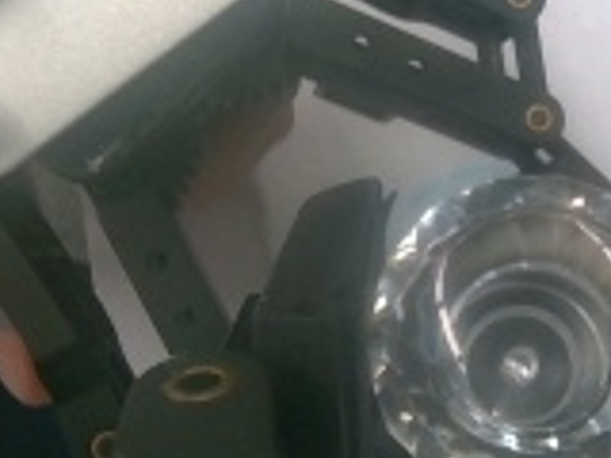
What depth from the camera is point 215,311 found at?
5.44 inches

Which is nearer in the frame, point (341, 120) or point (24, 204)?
point (24, 204)

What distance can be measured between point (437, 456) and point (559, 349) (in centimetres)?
1.6

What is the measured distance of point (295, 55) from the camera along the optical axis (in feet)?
0.46

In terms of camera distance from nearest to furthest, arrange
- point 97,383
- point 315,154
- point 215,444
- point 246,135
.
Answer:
point 215,444, point 97,383, point 246,135, point 315,154

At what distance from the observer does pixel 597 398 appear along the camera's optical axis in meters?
0.08

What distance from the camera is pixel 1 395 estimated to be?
0.29m

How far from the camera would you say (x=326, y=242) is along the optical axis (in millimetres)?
91

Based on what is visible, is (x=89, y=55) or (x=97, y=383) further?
(x=97, y=383)

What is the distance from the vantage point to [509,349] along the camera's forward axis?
8.2 centimetres

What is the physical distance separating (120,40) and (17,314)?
65mm

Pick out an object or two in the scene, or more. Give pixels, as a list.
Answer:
- clear faceted knob (525, 341)

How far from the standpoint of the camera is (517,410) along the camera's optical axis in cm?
8.0

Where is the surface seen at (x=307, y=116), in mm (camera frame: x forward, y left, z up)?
(263, -2, 35)

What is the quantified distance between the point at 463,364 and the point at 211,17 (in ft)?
0.14

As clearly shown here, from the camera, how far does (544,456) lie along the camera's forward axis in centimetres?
7.7

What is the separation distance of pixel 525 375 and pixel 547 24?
20.0 cm

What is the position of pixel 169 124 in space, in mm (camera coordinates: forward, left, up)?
(130, 20, 16)
